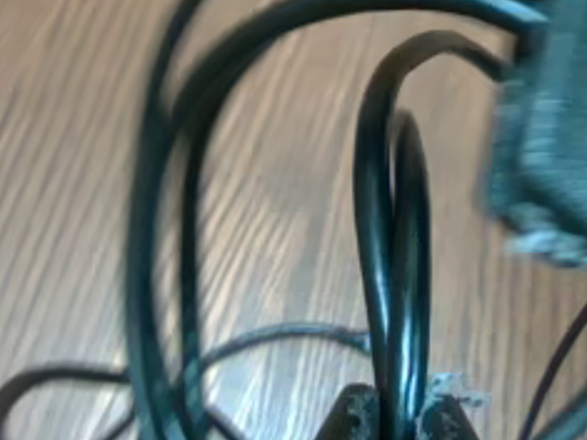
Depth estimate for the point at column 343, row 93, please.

Approx. 47.0 cm

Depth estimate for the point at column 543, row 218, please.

Approx. 8.2 cm

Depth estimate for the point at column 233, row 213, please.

Approx. 44.6 cm

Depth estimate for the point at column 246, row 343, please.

Approx. 41.6 cm

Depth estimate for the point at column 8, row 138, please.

Approx. 48.2 cm

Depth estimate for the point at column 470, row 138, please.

Approx. 44.7 cm

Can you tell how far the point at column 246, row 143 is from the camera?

Approx. 46.2 cm

